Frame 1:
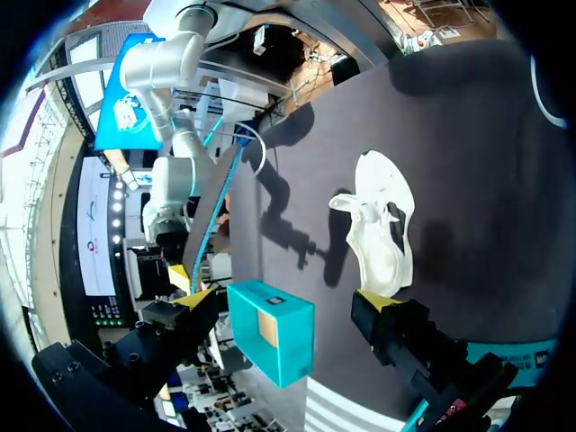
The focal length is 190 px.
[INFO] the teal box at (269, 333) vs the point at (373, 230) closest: the point at (373, 230)
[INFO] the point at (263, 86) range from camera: 1.649 m
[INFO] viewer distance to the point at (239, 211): 0.948 m
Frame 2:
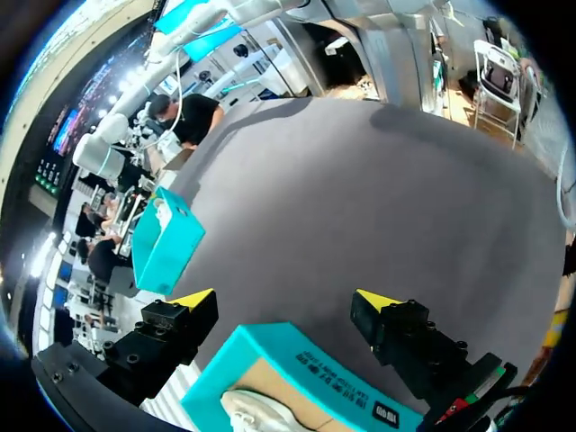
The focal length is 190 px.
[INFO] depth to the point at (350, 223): 0.369 m
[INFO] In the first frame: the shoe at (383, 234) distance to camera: 0.272 m
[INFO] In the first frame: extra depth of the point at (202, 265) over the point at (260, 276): 1.573 m
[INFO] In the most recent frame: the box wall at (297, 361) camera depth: 0.216 m
